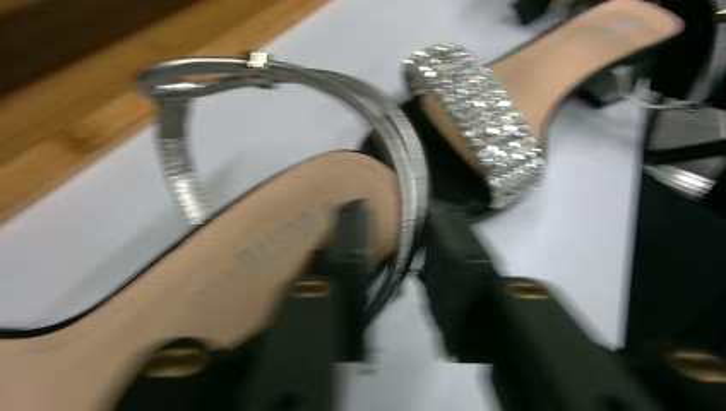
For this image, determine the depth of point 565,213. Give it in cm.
20.8cm.
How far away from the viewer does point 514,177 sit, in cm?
18.2cm.
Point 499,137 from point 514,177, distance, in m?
0.021m.
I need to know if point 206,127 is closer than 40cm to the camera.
Yes.
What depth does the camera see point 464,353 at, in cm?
8.1cm.
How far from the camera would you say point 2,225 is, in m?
0.169m.
